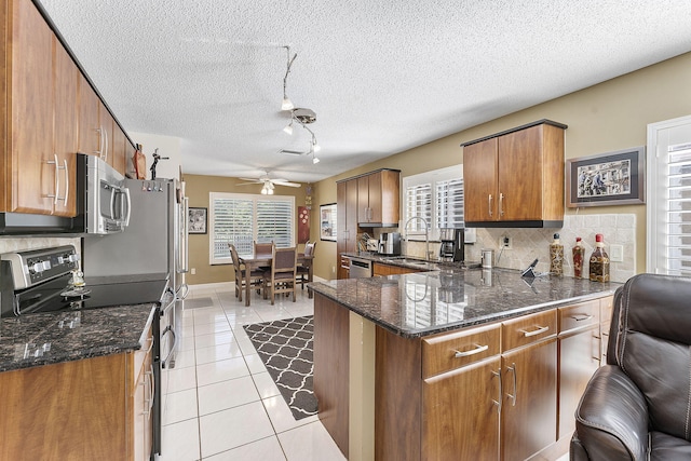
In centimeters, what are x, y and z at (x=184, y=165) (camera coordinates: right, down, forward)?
(-291, -117, 545)

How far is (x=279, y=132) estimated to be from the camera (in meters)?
3.62

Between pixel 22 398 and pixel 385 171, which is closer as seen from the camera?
pixel 22 398

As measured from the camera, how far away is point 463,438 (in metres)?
1.32

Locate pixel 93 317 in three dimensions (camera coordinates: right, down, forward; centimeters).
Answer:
(-114, 39, 137)

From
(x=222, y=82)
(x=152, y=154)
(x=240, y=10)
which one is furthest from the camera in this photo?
(x=152, y=154)

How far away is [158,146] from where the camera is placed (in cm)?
373

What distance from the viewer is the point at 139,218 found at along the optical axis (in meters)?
2.49

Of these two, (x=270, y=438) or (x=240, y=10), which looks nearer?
(x=240, y=10)

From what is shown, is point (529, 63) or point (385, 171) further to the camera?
point (385, 171)

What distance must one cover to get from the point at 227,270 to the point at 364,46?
5911 millimetres

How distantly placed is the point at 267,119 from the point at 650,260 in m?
3.40

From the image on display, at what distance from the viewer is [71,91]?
1.42 metres

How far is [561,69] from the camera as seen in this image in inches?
85.4

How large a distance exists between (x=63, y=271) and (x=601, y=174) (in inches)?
149

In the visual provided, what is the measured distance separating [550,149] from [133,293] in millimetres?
3204

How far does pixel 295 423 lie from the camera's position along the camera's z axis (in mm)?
2043

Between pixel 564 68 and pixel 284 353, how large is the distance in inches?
134

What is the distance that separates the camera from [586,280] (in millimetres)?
2330

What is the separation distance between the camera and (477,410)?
136 cm

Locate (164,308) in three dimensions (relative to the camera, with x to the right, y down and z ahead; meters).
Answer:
(-1.16, 0.50, 1.95)

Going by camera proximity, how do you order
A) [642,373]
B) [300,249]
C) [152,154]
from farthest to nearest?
1. [300,249]
2. [152,154]
3. [642,373]

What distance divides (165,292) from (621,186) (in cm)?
334
